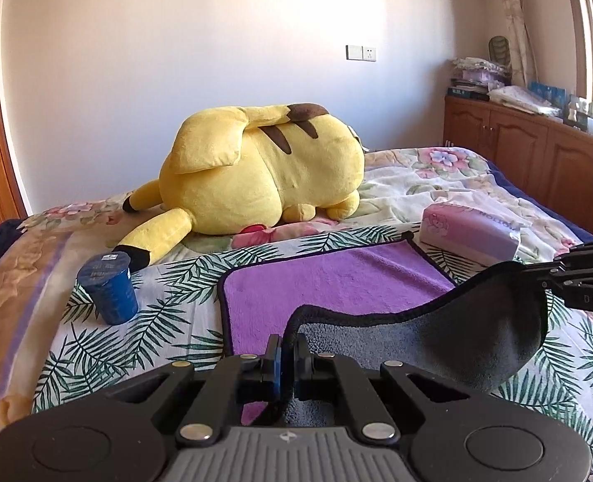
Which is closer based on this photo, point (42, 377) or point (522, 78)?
point (42, 377)

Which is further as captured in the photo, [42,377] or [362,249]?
[362,249]

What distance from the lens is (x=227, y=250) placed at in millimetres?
474

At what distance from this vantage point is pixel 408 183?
744 millimetres

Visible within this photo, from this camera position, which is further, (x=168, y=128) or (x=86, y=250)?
(x=168, y=128)

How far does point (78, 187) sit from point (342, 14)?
162.3 centimetres

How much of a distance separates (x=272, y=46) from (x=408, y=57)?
0.757 m

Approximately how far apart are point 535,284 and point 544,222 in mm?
554

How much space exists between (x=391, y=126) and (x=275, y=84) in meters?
0.687

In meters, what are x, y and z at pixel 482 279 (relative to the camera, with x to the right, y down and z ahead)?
(0.146, 0.027, 0.210)

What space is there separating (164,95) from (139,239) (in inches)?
45.56

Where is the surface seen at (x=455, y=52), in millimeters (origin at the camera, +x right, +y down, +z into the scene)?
(969, -1185, 1452)

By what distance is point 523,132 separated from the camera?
1.102m

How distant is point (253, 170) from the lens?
0.499m

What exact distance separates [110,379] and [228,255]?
23.7 cm

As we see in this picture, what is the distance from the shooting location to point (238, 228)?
0.506 metres

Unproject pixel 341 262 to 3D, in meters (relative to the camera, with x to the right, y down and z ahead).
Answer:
(0.058, 0.028, 0.397)

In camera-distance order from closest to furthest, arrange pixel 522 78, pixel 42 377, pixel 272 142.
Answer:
pixel 42 377, pixel 272 142, pixel 522 78

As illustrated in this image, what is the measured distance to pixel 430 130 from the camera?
1.670 meters

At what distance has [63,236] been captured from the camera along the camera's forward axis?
50.4 centimetres

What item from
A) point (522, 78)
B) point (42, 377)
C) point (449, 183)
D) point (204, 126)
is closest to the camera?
point (42, 377)

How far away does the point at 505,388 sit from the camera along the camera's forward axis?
0.211 meters

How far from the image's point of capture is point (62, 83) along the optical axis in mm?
1030
